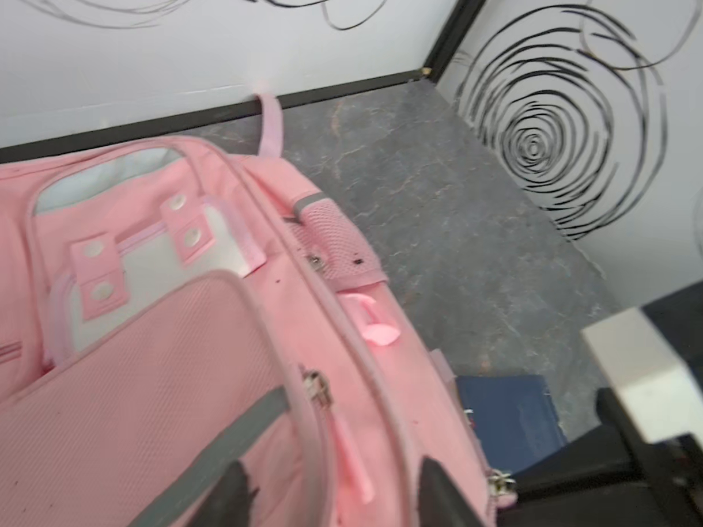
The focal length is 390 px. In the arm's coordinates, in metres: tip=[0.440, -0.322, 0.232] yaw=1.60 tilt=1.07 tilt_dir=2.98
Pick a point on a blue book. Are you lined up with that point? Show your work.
Blue book: at (510, 405)
Where the gripper would land, going straight down: (286, 493)
Gap right in the image ≈ 0.251 m
Gap up in the image ≈ 0.080 m
Image right, in the arm's axes = (cos(yaw), sin(yaw)) = (cos(1.60), sin(1.60)) = (-0.029, 1.000)
Image up, in the arm's axes = (-sin(yaw), cos(yaw)) = (-1.000, -0.029)
Move = gap right · image right + gap up · image up = 0.251 · (-0.029, 1.000) + 0.080 · (-1.000, -0.029) = (-0.087, 0.249) m
Target = tip + move = (0.440, -0.322) + (-0.087, 0.249) = (0.353, -0.073) m
Distance to move = √((-0.087)² + 0.249²) = 0.264 m
Lined up (within 0.02 m)? 0.264 ≥ 0.02, so no
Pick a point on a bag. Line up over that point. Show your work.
Bag: at (72, 330)
Where the gripper would land, going straight down: (286, 493)
Gap right in the image ≈ -0.107 m
Gap up in the image ≈ 0.078 m
Image right, in the arm's axes = (cos(yaw), sin(yaw)) = (cos(1.60), sin(1.60)) = (-0.029, 1.000)
Image up, in the arm's axes = (-sin(yaw), cos(yaw)) = (-1.000, -0.029)
Move = gap right · image right + gap up · image up = -0.107 · (-0.029, 1.000) + 0.078 · (-1.000, -0.029) = (-0.075, -0.109) m
Target = tip + move = (0.440, -0.322) + (-0.075, -0.109) = (0.365, -0.431) m
Distance to move = √((-0.075)² + (-0.109)²) = 0.132 m
Lined up before moving (within 0.02 m)? 0.132 ≥ 0.02, so no
